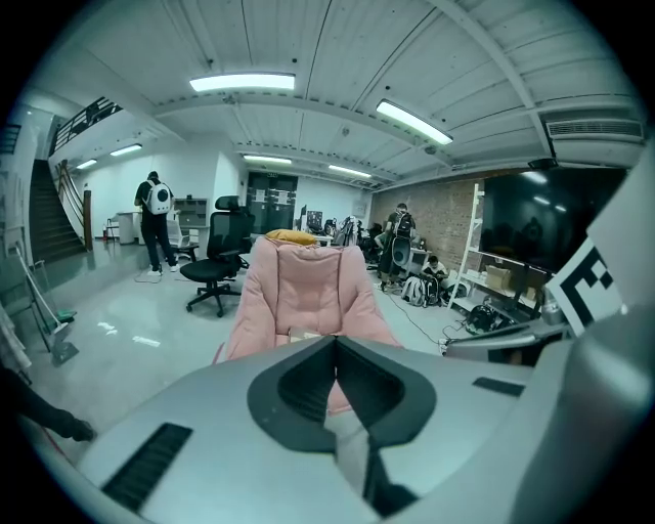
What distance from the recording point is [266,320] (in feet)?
1.89

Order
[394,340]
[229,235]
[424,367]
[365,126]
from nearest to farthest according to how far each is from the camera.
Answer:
[424,367], [394,340], [229,235], [365,126]

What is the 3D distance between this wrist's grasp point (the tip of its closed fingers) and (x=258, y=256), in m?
0.73

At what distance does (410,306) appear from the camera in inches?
81.92

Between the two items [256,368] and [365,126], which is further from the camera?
[365,126]

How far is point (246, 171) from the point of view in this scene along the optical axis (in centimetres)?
436.3

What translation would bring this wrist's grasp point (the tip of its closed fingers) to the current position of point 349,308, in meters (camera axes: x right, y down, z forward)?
(0.090, 0.194, 0.687)

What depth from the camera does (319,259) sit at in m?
0.87

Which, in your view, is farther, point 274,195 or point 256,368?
point 274,195

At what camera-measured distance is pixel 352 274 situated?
84.8cm

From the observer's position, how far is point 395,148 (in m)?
2.91

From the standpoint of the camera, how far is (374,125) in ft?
6.60

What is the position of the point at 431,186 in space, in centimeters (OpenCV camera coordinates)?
(255.1, -191.8, 330.5)

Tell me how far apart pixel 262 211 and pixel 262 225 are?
1.568ft

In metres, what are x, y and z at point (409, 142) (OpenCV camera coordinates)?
(1.442, -2.187, 2.233)

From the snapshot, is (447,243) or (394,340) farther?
(447,243)

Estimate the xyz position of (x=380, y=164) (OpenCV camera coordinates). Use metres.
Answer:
(1.417, -2.825, 3.918)

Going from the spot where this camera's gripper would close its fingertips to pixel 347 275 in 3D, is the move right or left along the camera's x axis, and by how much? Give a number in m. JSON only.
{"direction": "right", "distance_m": 0.084}

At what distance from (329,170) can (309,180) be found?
76.2 cm

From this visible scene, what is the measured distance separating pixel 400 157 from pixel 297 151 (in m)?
2.71

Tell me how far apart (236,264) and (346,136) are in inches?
124.47

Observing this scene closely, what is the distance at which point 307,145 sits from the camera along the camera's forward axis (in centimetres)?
339.6

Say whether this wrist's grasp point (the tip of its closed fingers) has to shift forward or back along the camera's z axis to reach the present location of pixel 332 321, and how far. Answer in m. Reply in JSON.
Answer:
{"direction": "forward", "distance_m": 0.671}

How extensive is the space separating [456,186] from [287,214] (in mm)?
4790

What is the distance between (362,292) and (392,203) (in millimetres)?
4828

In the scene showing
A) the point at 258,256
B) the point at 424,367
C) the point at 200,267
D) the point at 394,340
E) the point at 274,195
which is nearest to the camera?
the point at 424,367

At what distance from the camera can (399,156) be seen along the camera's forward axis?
3188mm
